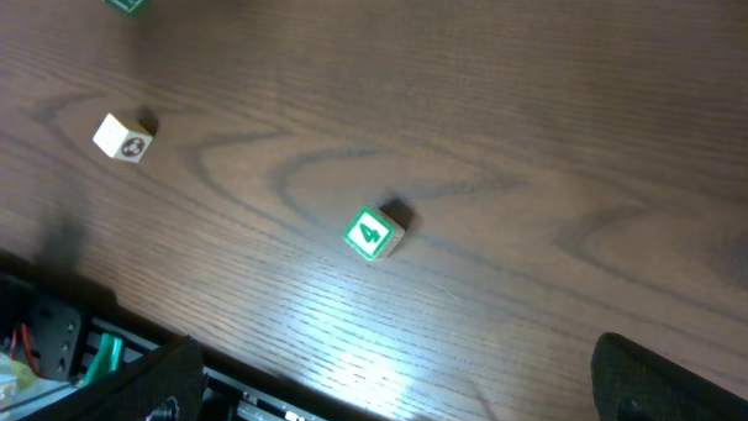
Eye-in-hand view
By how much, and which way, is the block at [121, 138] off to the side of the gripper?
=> 24.4 cm left.
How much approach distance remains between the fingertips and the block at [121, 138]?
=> 28.0 cm.
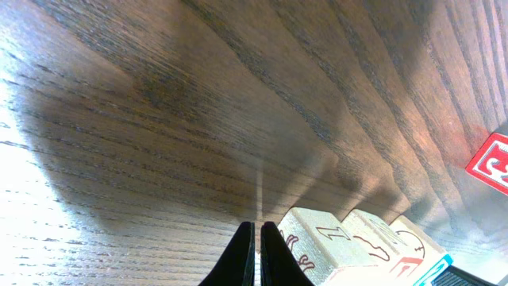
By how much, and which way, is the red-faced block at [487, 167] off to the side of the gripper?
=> 14.6 cm right.
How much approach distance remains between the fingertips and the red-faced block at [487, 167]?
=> 6.7 cm.
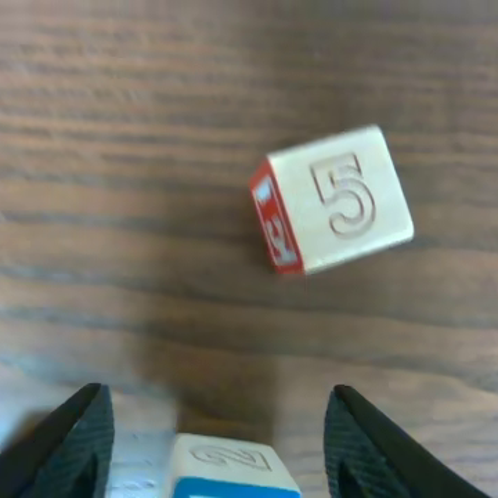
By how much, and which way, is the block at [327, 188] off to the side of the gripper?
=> 2.8 cm right.
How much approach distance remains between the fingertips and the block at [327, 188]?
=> 3.3 cm.
